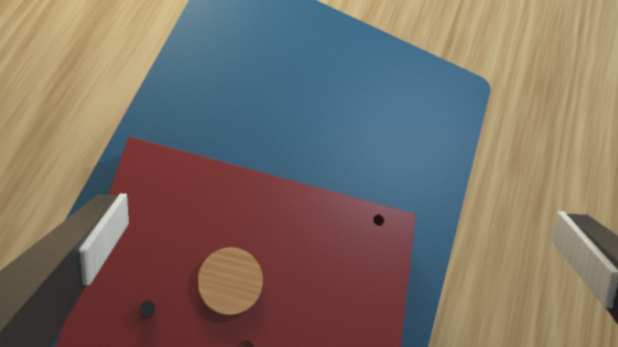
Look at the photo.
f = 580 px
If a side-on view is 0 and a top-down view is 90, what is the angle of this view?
approximately 68°
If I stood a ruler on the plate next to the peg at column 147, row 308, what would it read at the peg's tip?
approximately 0.4 inches
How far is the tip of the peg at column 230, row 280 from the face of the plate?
approximately 0.3 inches
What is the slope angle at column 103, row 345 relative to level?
approximately 0°
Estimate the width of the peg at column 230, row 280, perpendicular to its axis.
approximately 1.7 inches
